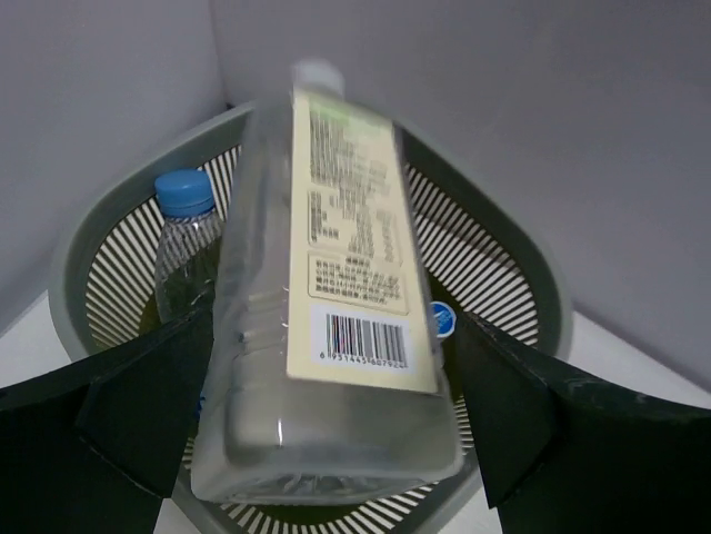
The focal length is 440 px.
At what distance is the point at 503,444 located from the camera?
101 millimetres

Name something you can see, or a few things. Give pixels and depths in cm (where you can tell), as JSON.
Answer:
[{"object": "enclosure wall", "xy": [112, 67], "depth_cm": 46.9}, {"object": "cream-labelled bottle", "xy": [334, 223]}, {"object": "blue-capped bottle", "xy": [183, 223], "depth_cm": 26.4}]

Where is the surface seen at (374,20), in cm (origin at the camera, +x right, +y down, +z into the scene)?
(2.9, -25.7, 44.4)

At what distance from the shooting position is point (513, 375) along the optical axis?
0.312 feet

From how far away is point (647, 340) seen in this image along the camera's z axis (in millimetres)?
579

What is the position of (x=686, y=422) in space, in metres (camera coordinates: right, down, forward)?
(0.036, 0.016, 0.046)

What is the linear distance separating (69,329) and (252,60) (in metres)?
0.489

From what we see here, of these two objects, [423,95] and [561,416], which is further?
[423,95]

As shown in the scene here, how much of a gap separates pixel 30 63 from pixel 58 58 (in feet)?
0.089

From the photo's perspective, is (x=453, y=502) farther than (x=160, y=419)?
Yes

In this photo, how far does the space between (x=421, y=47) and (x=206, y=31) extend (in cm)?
30.3

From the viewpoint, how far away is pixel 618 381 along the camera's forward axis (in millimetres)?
570

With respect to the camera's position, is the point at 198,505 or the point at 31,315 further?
the point at 31,315

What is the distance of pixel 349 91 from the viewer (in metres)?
0.539

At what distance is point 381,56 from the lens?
47.3 centimetres

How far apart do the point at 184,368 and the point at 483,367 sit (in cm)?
8.5

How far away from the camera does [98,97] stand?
0.473 metres

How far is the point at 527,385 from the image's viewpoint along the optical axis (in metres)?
0.088
